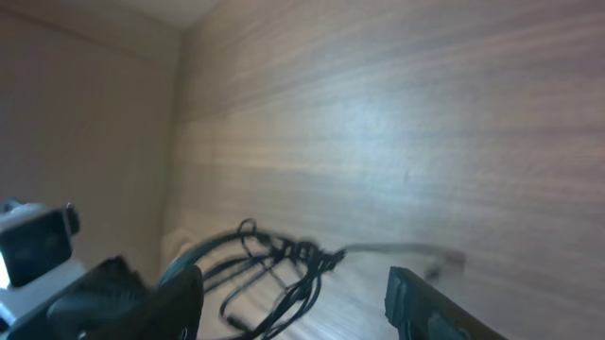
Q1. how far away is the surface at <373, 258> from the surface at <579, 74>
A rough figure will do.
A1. 0.27 meters

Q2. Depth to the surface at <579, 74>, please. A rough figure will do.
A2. 0.25 meters

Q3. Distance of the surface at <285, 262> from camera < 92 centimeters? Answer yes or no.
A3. yes

